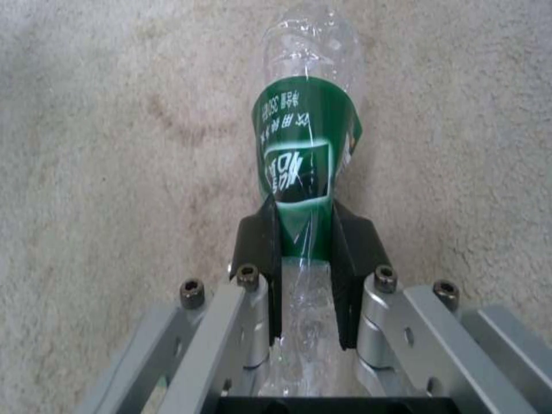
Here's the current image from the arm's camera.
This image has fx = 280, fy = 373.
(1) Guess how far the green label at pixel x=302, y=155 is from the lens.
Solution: Depth: 0.117 m.
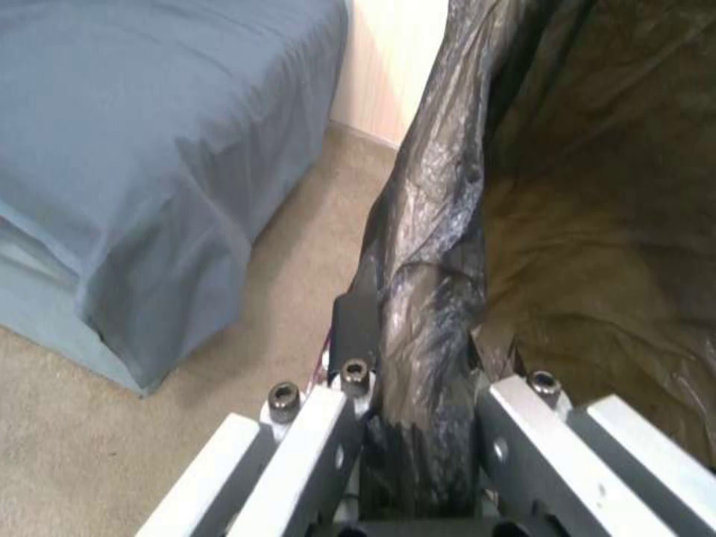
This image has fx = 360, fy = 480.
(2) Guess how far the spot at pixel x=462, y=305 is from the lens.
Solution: Depth: 0.100 m.
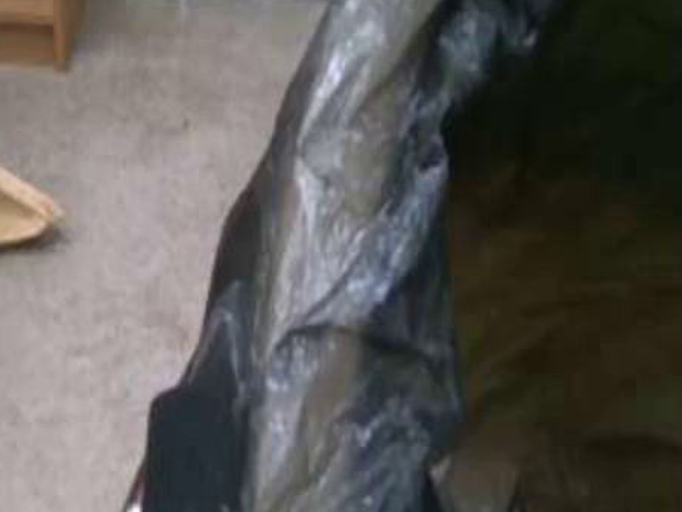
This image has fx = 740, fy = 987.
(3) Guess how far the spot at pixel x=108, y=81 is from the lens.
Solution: Depth: 1.044 m.
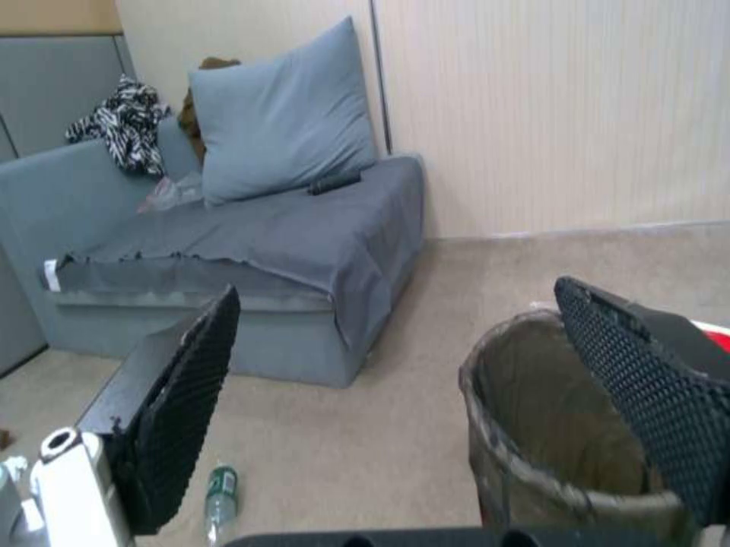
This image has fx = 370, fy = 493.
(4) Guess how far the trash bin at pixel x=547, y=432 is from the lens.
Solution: Depth: 0.502 m.
